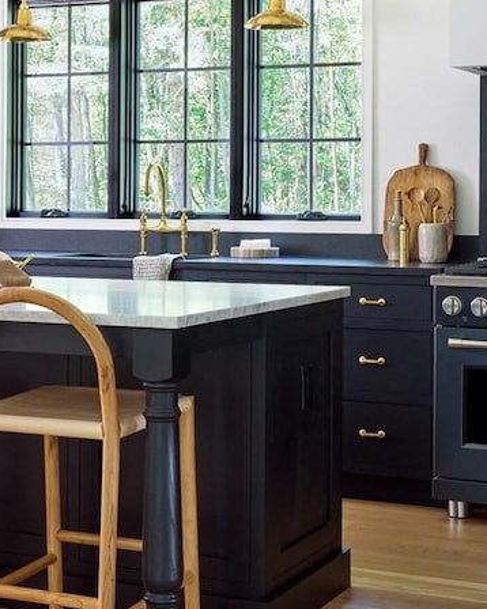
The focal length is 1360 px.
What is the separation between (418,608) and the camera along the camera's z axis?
3855 mm

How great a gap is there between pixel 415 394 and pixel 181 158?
70.1 inches

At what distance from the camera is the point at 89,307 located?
3.21 metres

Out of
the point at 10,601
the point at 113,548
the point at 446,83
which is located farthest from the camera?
the point at 446,83

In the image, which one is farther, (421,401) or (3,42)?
(3,42)

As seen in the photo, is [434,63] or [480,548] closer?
[480,548]

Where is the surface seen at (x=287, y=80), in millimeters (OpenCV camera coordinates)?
(199, -1008, 6141)

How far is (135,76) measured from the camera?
21.1ft

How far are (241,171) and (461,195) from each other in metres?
1.03

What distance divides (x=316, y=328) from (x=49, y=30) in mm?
3285

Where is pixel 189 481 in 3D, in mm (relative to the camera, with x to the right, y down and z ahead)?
(-133, 440, 3378)

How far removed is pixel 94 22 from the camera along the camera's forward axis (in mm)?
6486

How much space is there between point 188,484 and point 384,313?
2082 millimetres

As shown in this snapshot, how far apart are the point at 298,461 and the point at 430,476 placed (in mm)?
1629

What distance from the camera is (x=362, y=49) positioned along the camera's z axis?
589 centimetres

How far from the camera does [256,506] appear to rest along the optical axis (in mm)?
3498

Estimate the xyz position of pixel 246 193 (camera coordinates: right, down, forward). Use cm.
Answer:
(2, -51, 621)

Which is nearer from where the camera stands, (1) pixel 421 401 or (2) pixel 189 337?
(2) pixel 189 337

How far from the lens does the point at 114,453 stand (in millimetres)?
3019

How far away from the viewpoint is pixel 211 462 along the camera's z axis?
355cm

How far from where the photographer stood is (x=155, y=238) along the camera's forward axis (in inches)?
249

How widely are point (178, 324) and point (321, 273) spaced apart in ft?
8.07

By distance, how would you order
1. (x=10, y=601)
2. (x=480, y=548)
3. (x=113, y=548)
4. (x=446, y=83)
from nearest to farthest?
(x=113, y=548) < (x=10, y=601) < (x=480, y=548) < (x=446, y=83)
